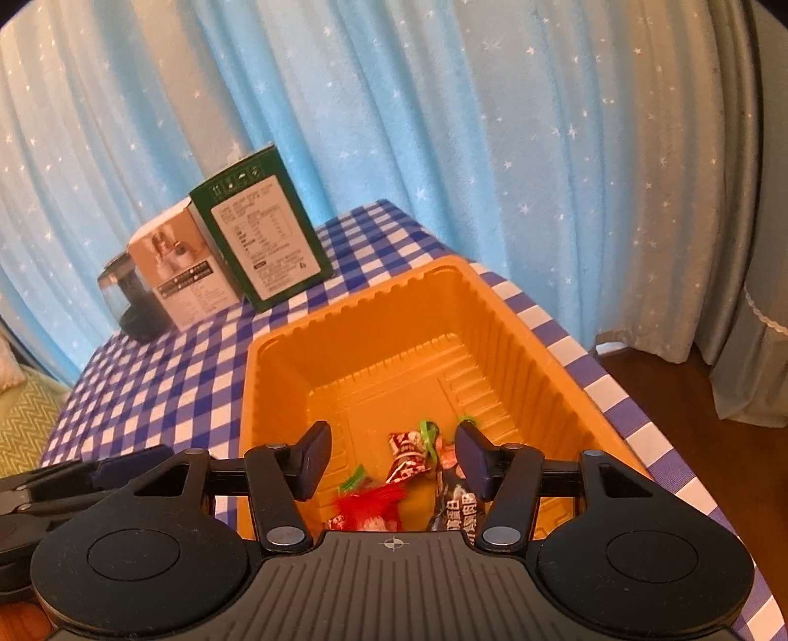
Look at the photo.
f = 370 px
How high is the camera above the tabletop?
roughly 9.1 in
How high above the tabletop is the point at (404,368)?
roughly 0.0 in
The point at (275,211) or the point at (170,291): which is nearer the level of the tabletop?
the point at (170,291)
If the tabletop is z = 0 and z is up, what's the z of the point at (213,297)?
roughly 1.0 in
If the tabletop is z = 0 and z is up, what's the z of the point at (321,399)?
roughly 0.0 in
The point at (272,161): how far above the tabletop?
roughly 7.3 in
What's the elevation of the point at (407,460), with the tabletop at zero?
roughly 0.8 in
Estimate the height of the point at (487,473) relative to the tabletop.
roughly 5.6 in
